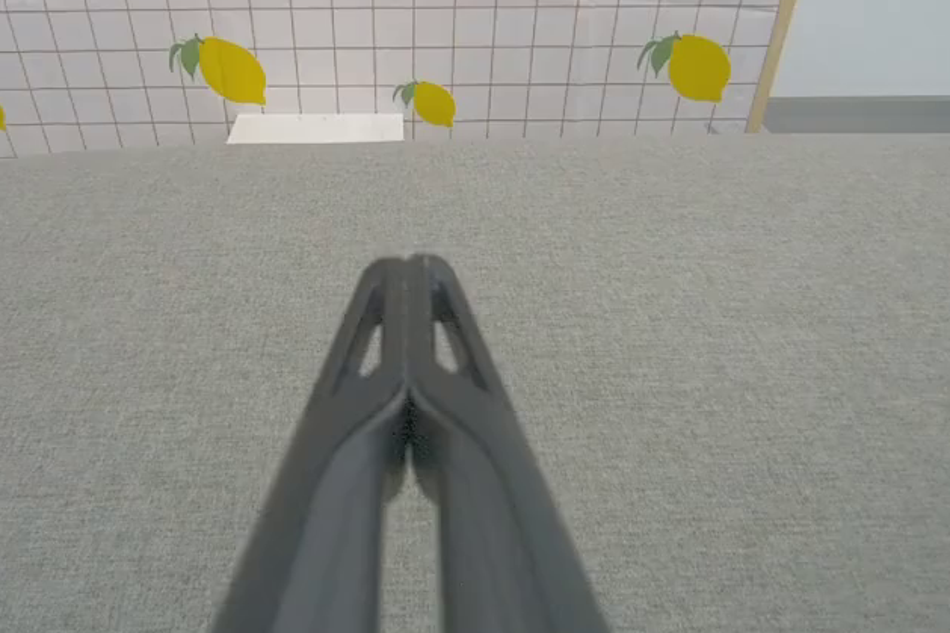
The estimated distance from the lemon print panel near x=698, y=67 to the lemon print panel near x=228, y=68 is 589 mm.
